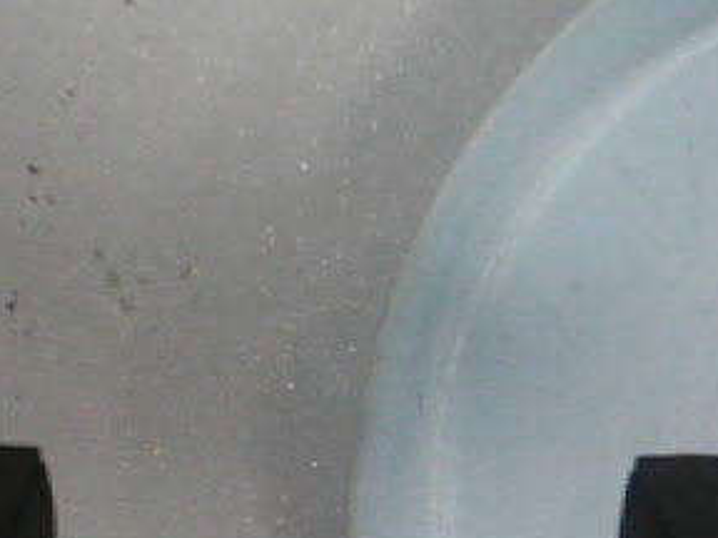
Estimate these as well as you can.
How far away does the point at (x=714, y=352) sit from the point where this was shot, in meters?
0.185m
How far off is the point at (x=235, y=402) from whoever took this picture, in meters?
0.188m
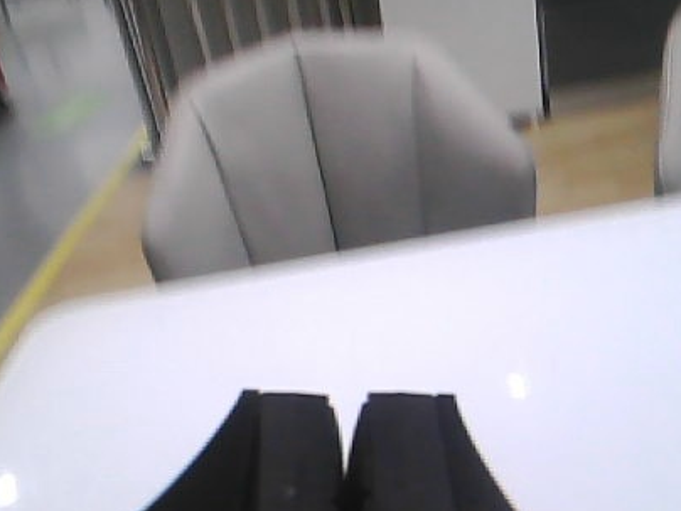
How far away does the point at (x=73, y=410) sit from the point where this was shot, in meters?
0.693m
How far off is the point at (x=375, y=120) from whoever took this picture, in meters?
1.086m
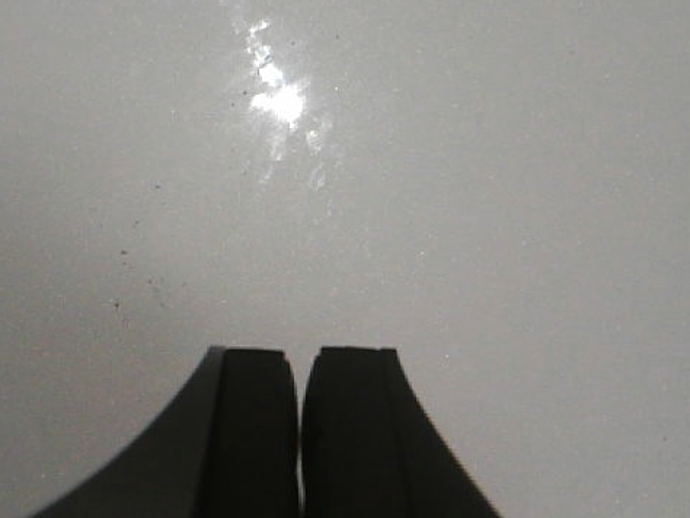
How far away does the point at (x=668, y=40) sit from the point where this was shot, in meters?
0.287m
How far off is the point at (x=261, y=461) from whoever took this picture, in meters?
0.086m
